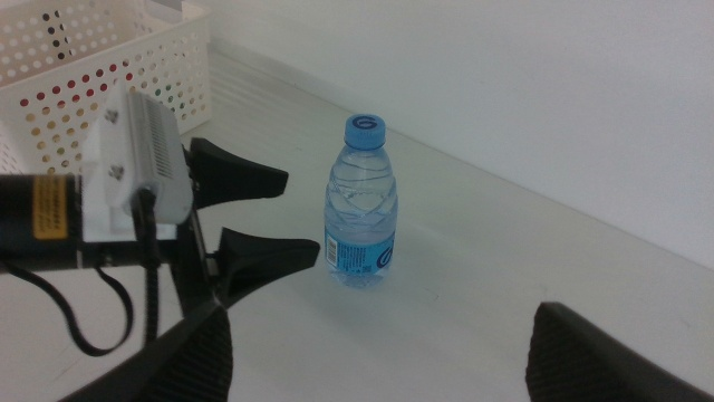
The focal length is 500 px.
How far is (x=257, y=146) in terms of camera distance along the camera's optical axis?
64.8 centimetres

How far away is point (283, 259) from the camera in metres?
0.321

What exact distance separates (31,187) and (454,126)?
0.466 m

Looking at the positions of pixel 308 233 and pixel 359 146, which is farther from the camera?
pixel 308 233

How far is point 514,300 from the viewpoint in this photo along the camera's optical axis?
474 mm

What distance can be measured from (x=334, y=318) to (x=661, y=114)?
356 millimetres

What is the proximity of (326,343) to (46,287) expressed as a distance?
213 millimetres

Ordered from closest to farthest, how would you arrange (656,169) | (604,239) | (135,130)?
(135,130)
(656,169)
(604,239)

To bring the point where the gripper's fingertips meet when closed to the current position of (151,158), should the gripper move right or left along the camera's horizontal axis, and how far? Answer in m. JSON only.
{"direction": "left", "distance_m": 0.110}

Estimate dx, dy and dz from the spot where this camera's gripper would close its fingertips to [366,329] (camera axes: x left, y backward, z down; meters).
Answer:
(-0.002, -0.324, 0.081)

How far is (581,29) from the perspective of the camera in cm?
47.5

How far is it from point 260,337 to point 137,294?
0.124 m

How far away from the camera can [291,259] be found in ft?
1.067

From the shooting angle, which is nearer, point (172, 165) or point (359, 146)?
point (172, 165)

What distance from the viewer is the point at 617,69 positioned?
18.68 inches

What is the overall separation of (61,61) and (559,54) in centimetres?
59.8

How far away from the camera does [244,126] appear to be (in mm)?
683

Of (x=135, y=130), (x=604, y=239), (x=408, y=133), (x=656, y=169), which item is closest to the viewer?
(x=135, y=130)

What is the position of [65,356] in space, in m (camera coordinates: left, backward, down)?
(0.236, -0.409, 0.125)

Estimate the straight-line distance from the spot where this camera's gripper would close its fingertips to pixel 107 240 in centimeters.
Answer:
21.5

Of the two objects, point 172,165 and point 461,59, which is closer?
point 172,165

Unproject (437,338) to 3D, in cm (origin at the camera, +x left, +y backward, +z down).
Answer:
(-7.0, -43.9, 11.9)

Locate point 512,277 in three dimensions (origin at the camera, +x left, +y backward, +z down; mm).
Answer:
(-153, -497, 75)

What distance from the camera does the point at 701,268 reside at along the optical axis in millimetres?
516

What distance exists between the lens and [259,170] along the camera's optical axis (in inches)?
14.68

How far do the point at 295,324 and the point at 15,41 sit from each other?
0.480m

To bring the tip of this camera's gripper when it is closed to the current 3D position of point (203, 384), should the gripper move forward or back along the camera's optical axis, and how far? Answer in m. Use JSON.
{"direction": "back", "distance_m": 0.020}
